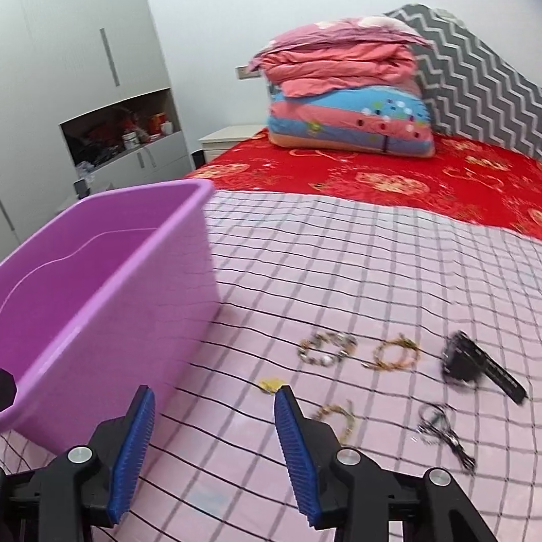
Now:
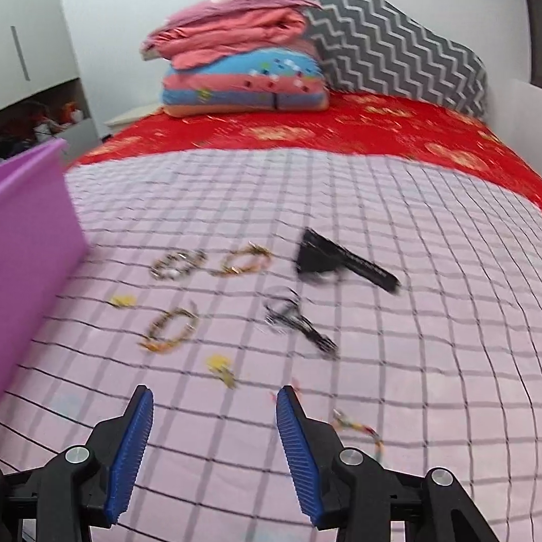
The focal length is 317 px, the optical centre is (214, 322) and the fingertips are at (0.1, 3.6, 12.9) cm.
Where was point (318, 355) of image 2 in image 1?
[461, 471]
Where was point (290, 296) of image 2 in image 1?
[438, 403]
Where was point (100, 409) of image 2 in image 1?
[248, 510]
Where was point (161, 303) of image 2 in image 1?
[314, 395]
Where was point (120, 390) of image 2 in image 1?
[273, 492]
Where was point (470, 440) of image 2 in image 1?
out of view
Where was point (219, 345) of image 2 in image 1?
[377, 454]
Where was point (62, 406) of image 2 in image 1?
[205, 502]
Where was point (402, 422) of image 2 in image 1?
[510, 533]
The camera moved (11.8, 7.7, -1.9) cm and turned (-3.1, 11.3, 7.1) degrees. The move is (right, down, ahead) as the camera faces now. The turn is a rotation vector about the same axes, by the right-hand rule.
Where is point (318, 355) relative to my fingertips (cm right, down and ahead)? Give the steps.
Match in image 1: (461, 471)
Lens distortion: too large to triangulate
Depth ≈ 29.7 cm
Right of the camera ≈ 10.1 cm
Down from the camera ≈ 3.2 cm
From the fingertips = (right, down, depth) - fingertips = (10.1, 3.2, 29.7) - (0.1, 3.6, 12.9) = (10.0, -0.4, 16.8) cm
Would the fingertips close on that exact spot? no
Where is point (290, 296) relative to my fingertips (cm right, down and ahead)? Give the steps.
Match in image 1: (438, 403)
Lens distortion: too large to triangulate
Depth ≈ 35.8 cm
Right of the camera = (x - centre x) × depth / focal length = (290 - 214) × 35.8 / 317 = 8.6 cm
Down from the camera = (y - centre y) × depth / focal length = (296 - 322) × 35.8 / 317 = -2.9 cm
From the fingertips = (right, down, depth) - fingertips = (8.6, -2.9, 35.8) - (0.1, 3.6, 12.9) = (8.5, -6.5, 22.9) cm
Would the fingertips close on that exact spot? no
